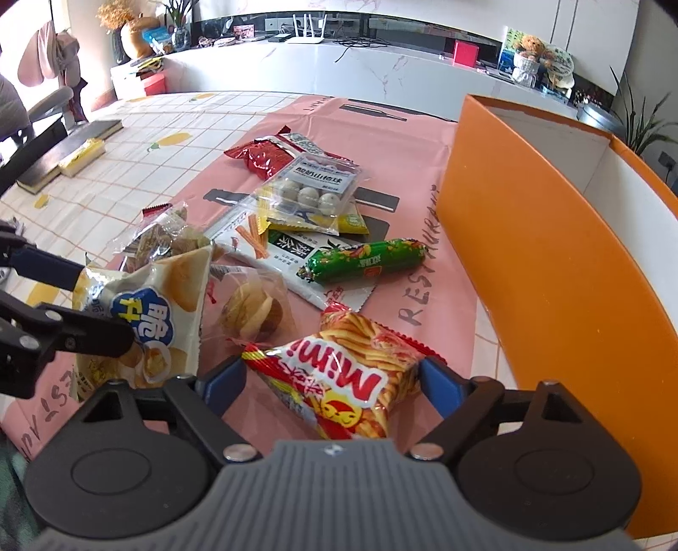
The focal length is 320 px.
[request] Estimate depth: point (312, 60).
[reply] 1363 millimeters
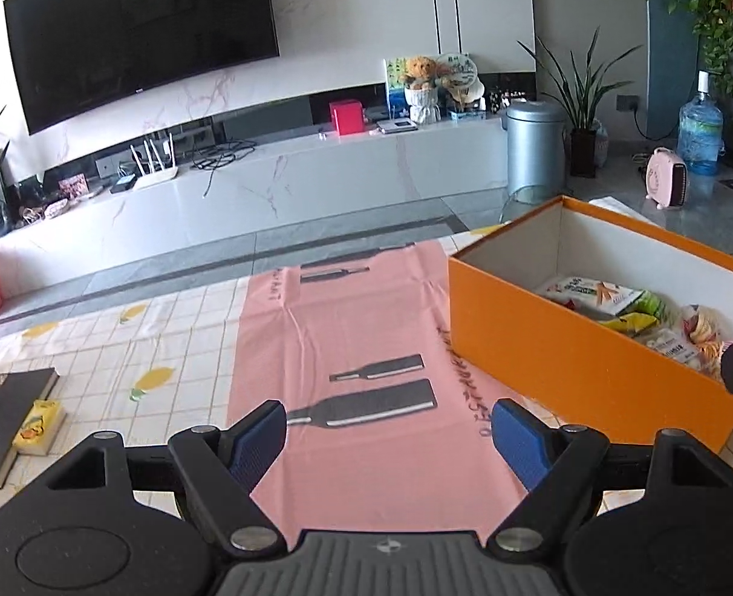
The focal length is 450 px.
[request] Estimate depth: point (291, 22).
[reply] 1619 millimeters
